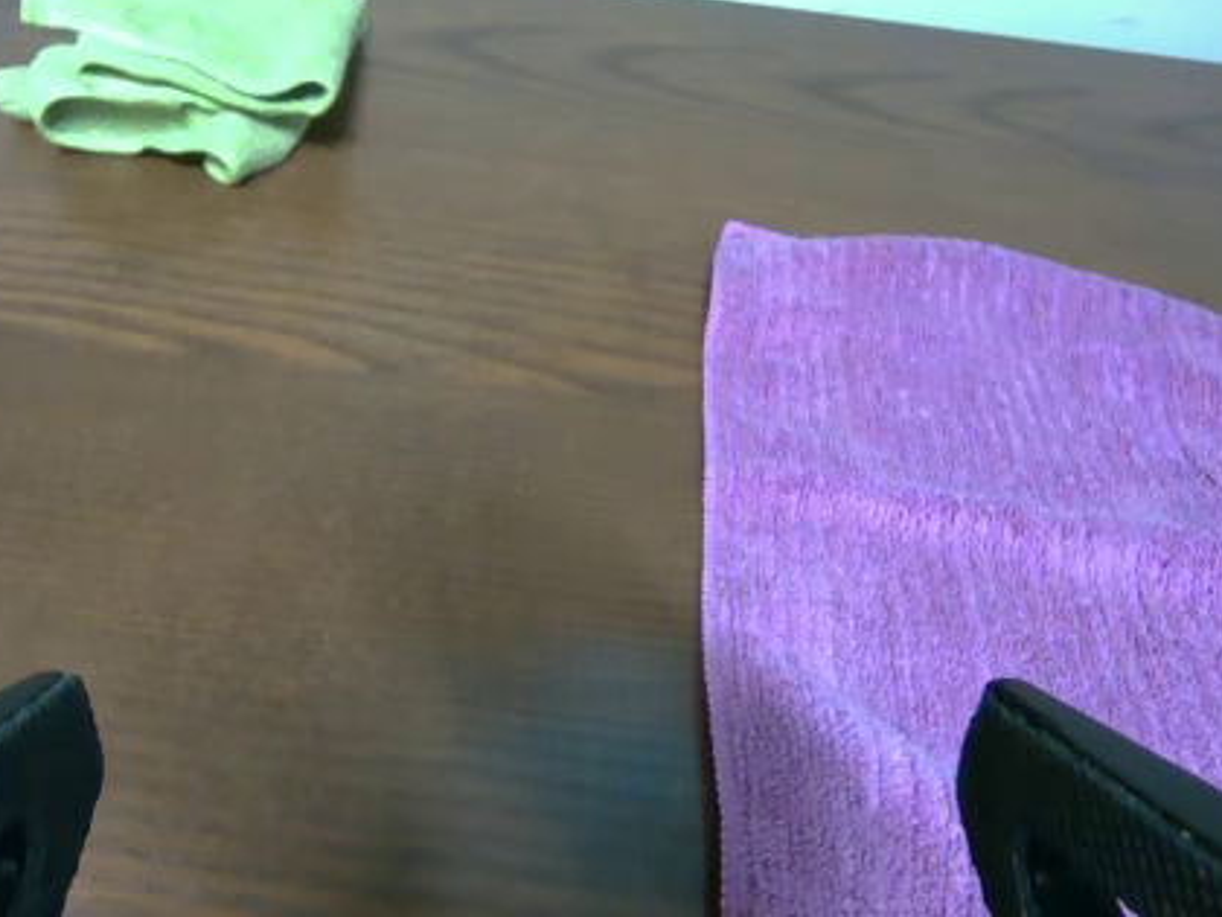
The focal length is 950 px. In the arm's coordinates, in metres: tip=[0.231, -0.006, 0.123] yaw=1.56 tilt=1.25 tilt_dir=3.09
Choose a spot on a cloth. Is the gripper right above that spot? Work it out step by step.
Cloth: at (1060, 490)
Going straight down, the gripper lands: below the image
Error right in the image ≈ 0.196 m
Error up in the image ≈ 0.158 m
Image right, in the arm's axes = (cos(yaw), sin(yaw)) = (cos(1.56), sin(1.56)) = (0.011, 1.000)
Image up, in the arm's axes = (-sin(yaw), cos(yaw)) = (-1.000, 0.011)
Move = error right × image right + error up × image up = 0.196 × (0.011, 1.000) + 0.158 × (-1.000, 0.011) = (-0.156, 0.198) m
Goal = tip + move = (0.231, -0.006) + (-0.156, 0.198) = (0.075, 0.192) m
Distance to move = √((-0.156)² + 0.198²) = 0.252 m
Lined up (within 0.02 m)? 0.252 ≥ 0.02, so no
